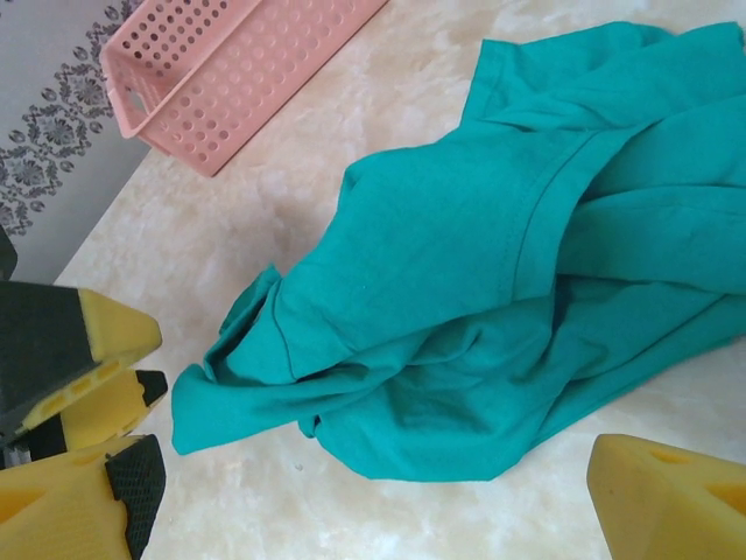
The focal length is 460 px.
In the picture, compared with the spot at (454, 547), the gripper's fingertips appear higher.
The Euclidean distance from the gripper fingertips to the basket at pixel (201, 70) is 381 millimetres.
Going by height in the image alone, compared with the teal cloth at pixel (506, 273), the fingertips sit lower.
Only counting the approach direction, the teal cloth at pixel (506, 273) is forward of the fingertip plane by 108 millimetres.
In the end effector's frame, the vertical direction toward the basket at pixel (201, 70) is up.
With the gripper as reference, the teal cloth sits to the right.
